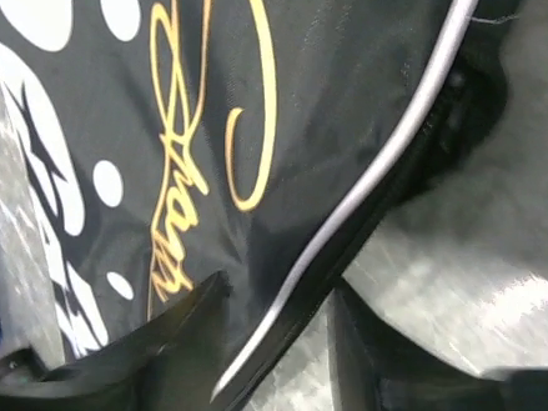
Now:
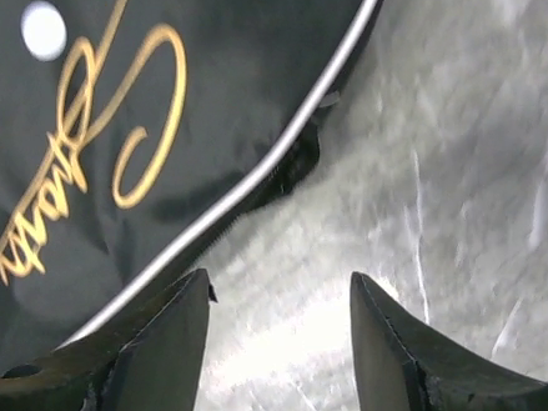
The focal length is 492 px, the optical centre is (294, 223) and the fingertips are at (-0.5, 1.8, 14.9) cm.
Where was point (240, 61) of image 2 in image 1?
out of view
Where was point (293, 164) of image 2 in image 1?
[453, 108]
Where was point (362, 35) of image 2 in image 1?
out of view
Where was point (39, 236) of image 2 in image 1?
[176, 251]
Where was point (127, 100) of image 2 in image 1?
[212, 66]
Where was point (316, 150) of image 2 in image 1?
[500, 84]
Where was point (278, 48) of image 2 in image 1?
out of view
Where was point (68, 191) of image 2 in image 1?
[193, 198]
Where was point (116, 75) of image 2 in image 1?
[194, 37]
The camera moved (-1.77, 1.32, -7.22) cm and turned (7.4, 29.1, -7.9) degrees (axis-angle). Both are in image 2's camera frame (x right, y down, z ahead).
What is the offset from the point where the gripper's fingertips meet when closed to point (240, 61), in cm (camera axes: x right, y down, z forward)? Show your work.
In image 1: out of view, so can't triangulate
Depth ≈ 17.0 cm
Right of the camera = (x − centre x) × depth / focal length = (240 − 294) × 17.0 / 492 = -1.9 cm
Down from the camera = (y − centre y) × depth / focal length = (61 − 223) × 17.0 / 492 = -5.6 cm
From the fingertips = (right, down, depth) − fingertips = (-1.9, -5.6, 17.0) − (-0.5, 1.8, 14.9) = (-1.4, -7.4, 2.1) cm
Would closing now pinch that exact spot? no
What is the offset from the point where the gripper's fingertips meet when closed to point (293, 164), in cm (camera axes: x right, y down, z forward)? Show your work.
In image 1: (453, 108)
Lens distortion: small
Without the rotation = (453, 108) rotated by (-7.4, -29.1, 7.9) degrees = (206, 182)
Parallax in x = 206 − 293 = -87 px
Pixels from centre = 206 − 294 = -88 px
Depth = (focal length × move right − pixels from centre × move ahead) / parallax = (492 × (-1.77) − (-88) × (-7.22)) / (-87) = (-870.84 − 635.36) / (-87) = -1506.2 / (-87) = 17.3 cm
Right of the camera = (x − centre x) × depth / focal length = (293 − 294) × 17.3 / 492 = 0.0 cm
Down from the camera = (y − centre y) × depth / focal length = (164 − 223) × 17.3 / 492 = -2.1 cm
From the fingertips = (right, down, depth) − fingertips = (0.0, -2.1, 17.3) − (-0.5, 1.8, 14.9) = (0.5, -3.9, 2.4) cm
Would closing now pinch that exact spot? no
